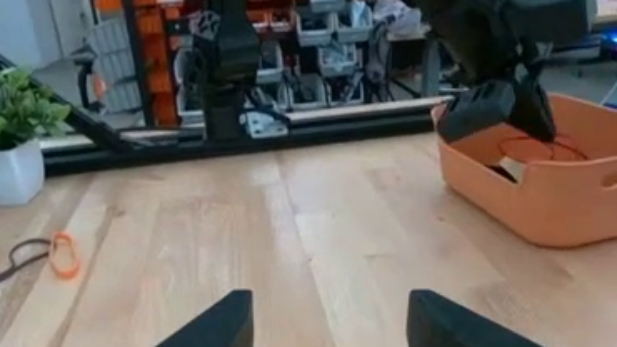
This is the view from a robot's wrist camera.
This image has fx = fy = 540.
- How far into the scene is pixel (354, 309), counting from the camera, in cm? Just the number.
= 38.0
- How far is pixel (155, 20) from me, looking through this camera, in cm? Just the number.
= 231.7
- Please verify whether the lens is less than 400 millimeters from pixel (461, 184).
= No
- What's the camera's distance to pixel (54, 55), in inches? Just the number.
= 202.3
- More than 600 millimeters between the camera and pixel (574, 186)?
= No
